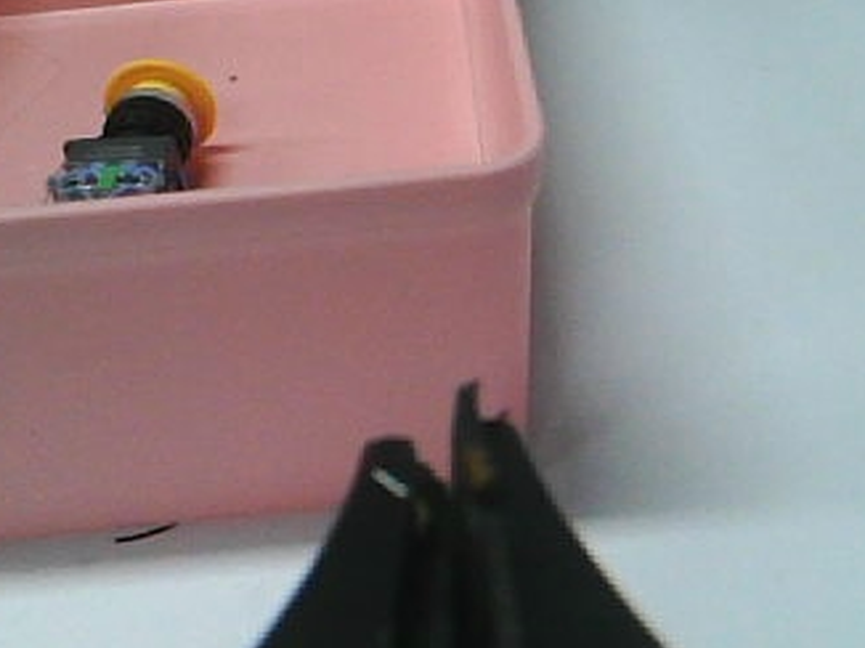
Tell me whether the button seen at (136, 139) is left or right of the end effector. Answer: I'm going with left.
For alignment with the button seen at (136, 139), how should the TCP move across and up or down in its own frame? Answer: It's 96 mm left and 64 mm down.
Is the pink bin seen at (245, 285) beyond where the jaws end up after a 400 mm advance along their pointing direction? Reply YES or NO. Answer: NO
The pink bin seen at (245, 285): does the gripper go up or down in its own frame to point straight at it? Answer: Shift down.
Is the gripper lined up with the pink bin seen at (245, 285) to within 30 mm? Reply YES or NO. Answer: NO
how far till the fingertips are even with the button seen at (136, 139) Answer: About 295 mm along the axis.
